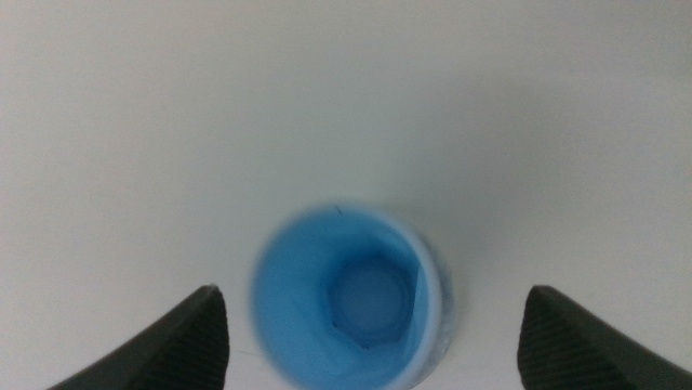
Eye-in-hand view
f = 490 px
- What is the true 3D distance from the mat at (573,195) to pixel (540,200)? Measure in inches. Leave out the unit.
= 0.6
- Identify whichever of pixel (540,200) and pixel (298,62) lies farther from the camera.
= pixel (298,62)
- What distance is there between pixel (653,153) and the empty cup at (351,295)? Measure in inches. Leave out the unit.
= 6.4
- How far is pixel (49,65) from me, looking through this camera? Measure in inches. Leave out the unit.
= 12.6
- How much extra depth does the mat at (573,195) have over pixel (171,313)? Measure in inches. Leave out the unit.
= 5.5
- What is the depth value of the empty cup at (351,295)? Measure in inches. Leave out the unit.
= 9.8
- By how much does the camera's distance to pixel (123,18) exceed its distance to pixel (482,157)? Measure in inches. Leave out the unit.
= 2.4
